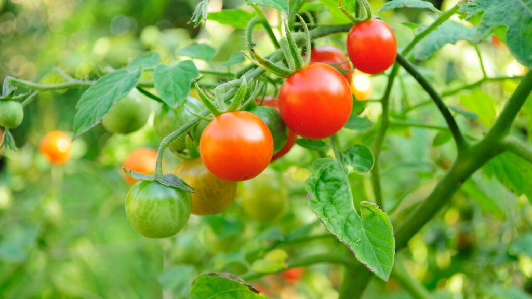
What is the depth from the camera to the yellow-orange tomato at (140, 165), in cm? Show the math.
Opposite edges: (133, 149), (133, 184)
Real size parallel to the image plane ≈ 1.9 cm
Size in pixels = 184 − 149 = 35 px
Focal length ≈ 1120 px
Depth = focal length × real size ÷ size in pixels = 1120 × 1.9 ÷ 35 = 60.8 cm
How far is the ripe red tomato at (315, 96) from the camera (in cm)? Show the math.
Opposite edges: (315, 62), (315, 139)
Real size parallel to the image plane ≈ 3.0 cm
Size in pixels = 139 − 62 = 77 px
Depth = focal length × real size ÷ size in pixels = 1120 × 3.0 ÷ 77 = 43.6 cm
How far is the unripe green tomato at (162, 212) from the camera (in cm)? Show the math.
Opposite edges: (124, 208), (191, 208)
Real size parallel to the image plane ≈ 2.7 cm
Size in pixels = 191 − 124 = 67 px
Depth = focal length × real size ÷ size in pixels = 1120 × 2.7 ÷ 67 = 45.1 cm
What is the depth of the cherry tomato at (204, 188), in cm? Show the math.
Opposite edges: (194, 158), (219, 213)
Real size parallel to the image plane ≈ 2.6 cm
Size in pixels = √((219 − 194)² + (213 − 158)²) = 60 px
Depth = focal length × real size ÷ size in pixels = 1120 × 2.6 ÷ 60 = 48.5 cm
